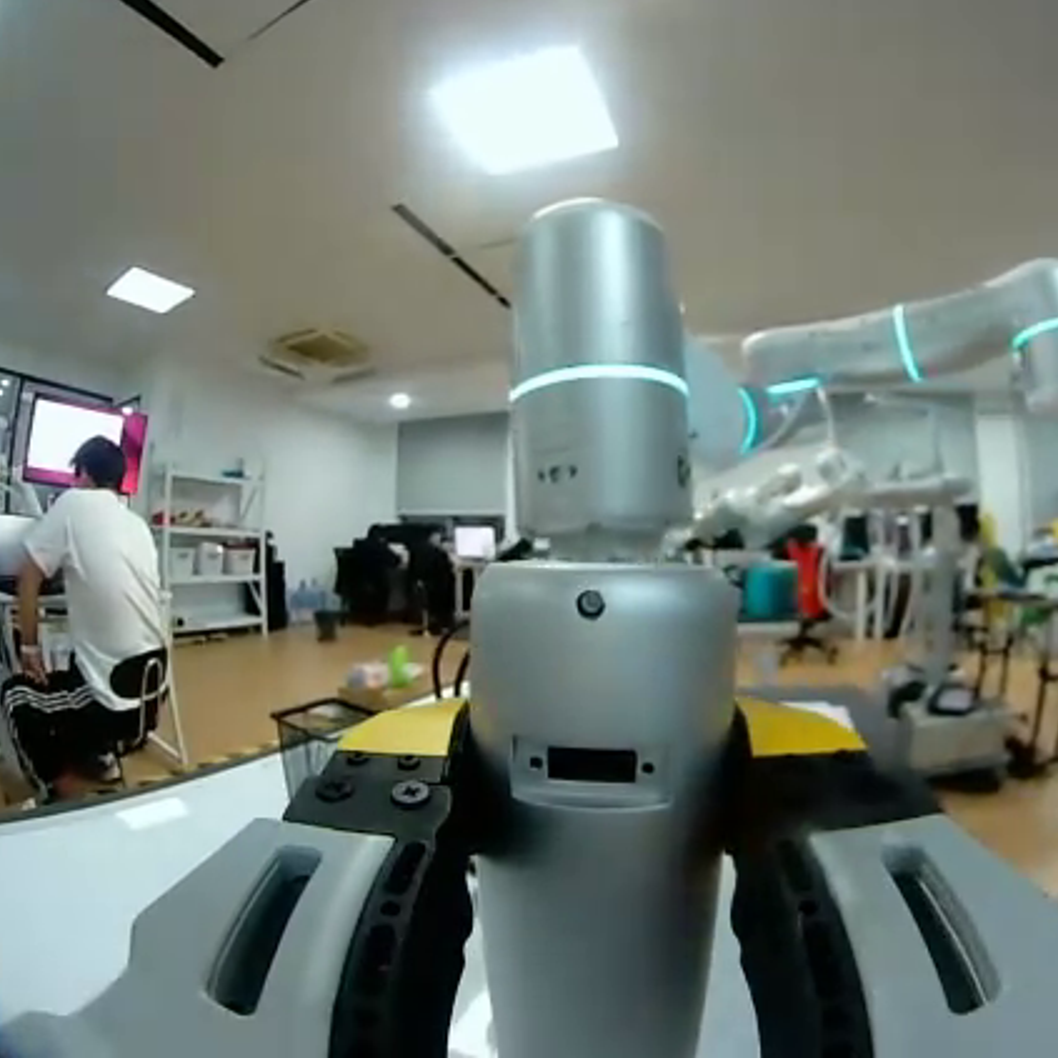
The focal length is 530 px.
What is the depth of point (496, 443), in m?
5.696
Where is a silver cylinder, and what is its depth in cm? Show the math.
Location: (601, 368)
Edges: (512, 380), (685, 374)
Apparent size = sqrt((685 - 512)^2 + (380 - 374)^2) = 173 px
Physical size: about 9.2 cm
Distance from the camera = focal length * physical size / apparent size = 530 * 9.2 / 173 = 28.2 cm
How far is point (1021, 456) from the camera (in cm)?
363.6
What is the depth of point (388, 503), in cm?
608.5
